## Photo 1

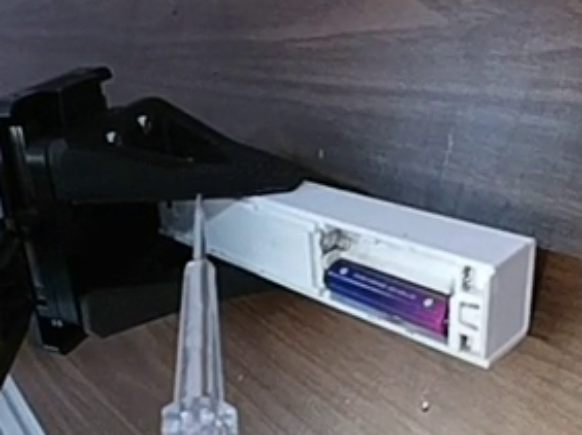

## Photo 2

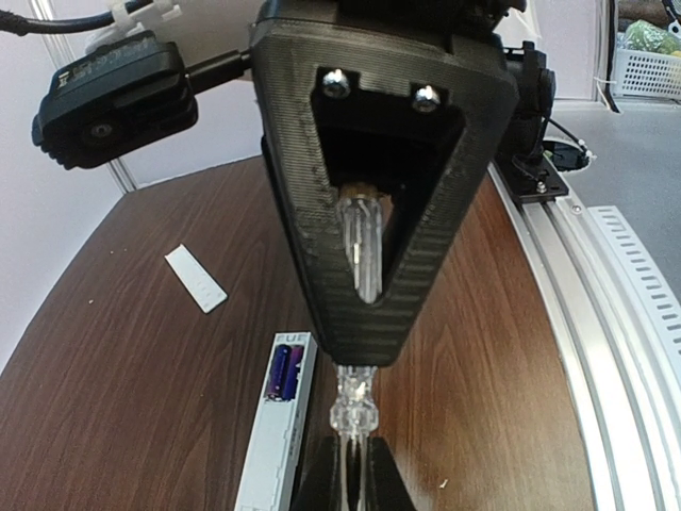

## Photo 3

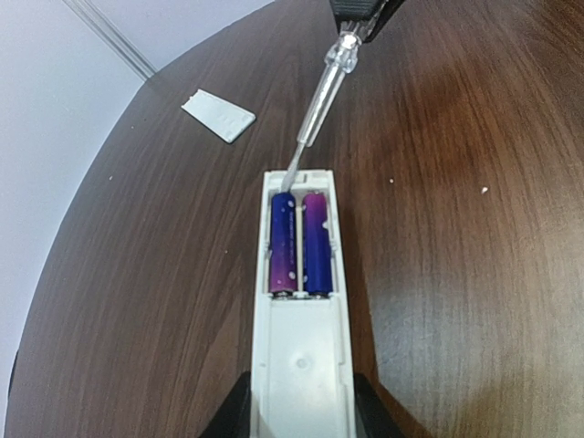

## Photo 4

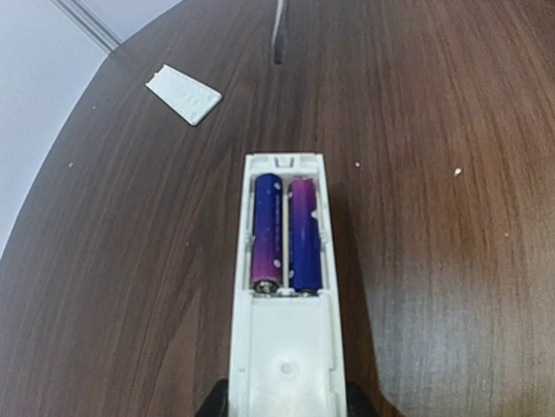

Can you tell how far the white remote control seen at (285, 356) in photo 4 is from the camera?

~0.083 m

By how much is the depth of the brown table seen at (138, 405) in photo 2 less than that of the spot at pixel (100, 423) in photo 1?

0.076 m

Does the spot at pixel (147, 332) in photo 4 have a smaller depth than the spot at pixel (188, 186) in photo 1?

yes

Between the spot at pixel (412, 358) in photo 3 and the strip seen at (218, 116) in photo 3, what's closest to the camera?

the spot at pixel (412, 358) in photo 3

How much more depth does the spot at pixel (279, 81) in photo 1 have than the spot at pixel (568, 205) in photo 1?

~0.100 m

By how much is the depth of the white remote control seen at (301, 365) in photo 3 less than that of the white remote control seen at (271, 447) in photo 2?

0.124 m

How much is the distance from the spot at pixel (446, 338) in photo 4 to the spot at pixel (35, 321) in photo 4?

~0.303 m

